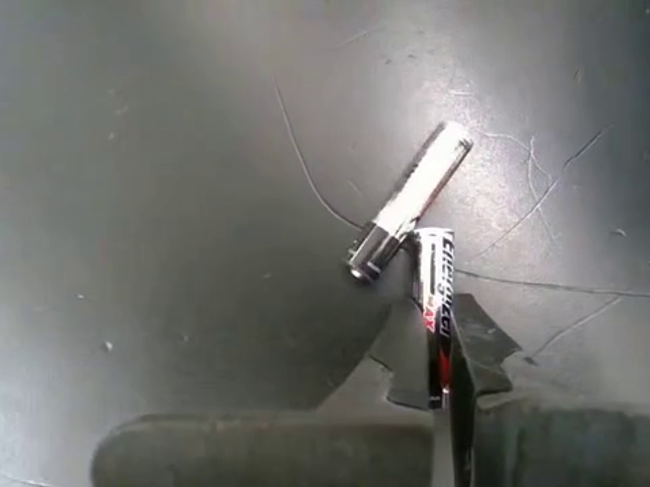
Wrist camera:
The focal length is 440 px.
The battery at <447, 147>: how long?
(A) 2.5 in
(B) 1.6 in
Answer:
(B)
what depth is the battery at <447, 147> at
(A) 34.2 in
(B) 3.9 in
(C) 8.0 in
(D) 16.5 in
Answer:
(B)
